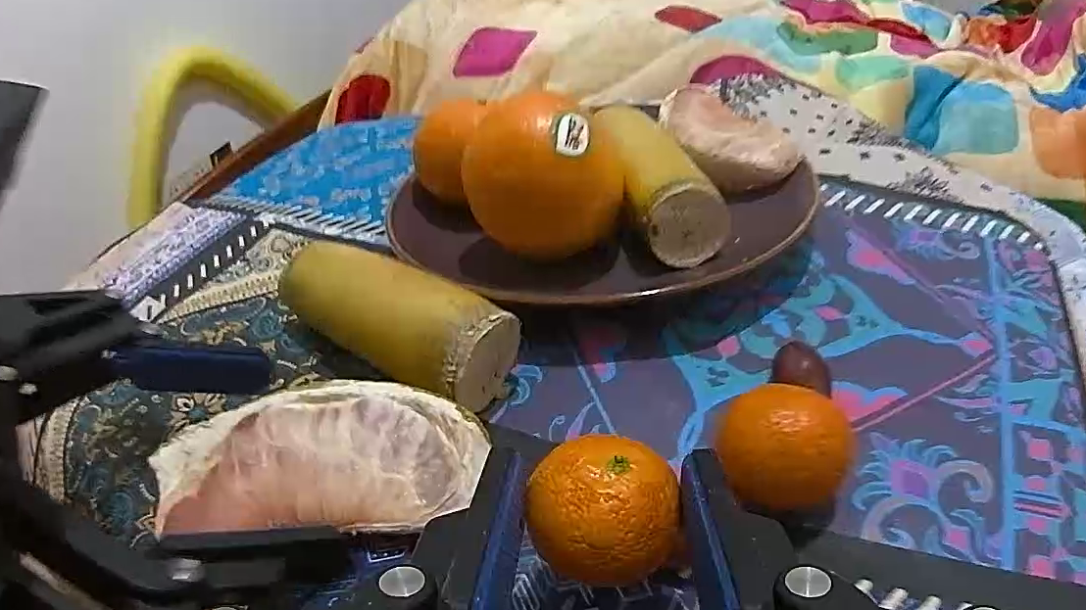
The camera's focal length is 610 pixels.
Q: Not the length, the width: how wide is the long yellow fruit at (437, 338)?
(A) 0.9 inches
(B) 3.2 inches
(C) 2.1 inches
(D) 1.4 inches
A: (D)
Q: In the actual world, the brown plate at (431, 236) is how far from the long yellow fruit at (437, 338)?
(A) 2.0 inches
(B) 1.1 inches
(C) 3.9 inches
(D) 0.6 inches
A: (C)
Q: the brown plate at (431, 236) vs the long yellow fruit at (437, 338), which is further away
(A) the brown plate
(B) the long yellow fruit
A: (A)
